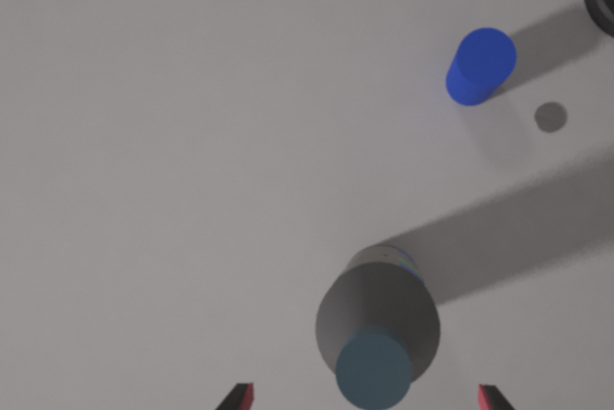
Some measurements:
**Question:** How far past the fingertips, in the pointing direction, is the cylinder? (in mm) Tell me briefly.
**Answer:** Around 211 millimetres forward.

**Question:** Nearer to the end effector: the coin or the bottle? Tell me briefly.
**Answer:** My pick is the bottle.

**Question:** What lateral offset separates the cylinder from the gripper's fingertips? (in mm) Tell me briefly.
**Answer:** It's 80 millimetres to the right.

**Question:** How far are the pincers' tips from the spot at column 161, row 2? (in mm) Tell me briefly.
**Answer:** Around 389 millimetres to the spot at column 161, row 2.

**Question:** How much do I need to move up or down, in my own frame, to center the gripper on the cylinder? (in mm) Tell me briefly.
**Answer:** It's 108 millimetres up.

